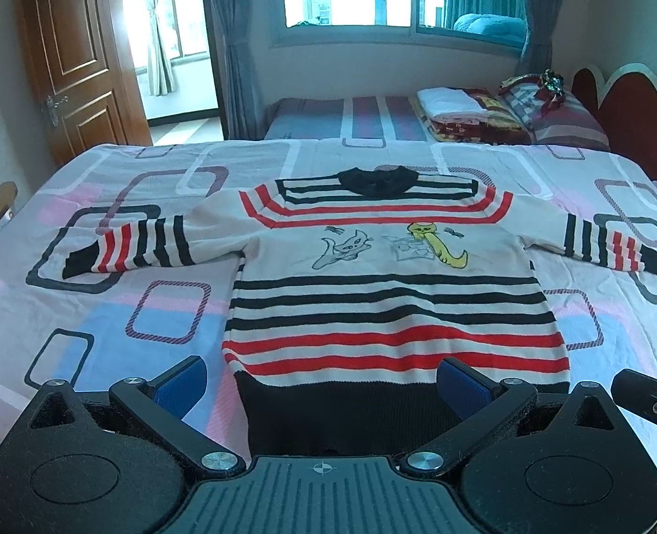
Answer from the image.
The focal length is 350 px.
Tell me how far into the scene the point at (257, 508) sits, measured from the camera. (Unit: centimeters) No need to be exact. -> approx. 5 cm
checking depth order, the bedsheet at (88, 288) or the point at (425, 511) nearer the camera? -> the point at (425, 511)
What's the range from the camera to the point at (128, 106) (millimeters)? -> approx. 2051 mm
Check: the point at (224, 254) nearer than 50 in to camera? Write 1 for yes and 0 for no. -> 1
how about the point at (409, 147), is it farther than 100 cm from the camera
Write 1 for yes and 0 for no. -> 0
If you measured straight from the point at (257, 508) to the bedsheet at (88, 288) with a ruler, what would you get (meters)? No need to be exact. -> approx. 0.58 m
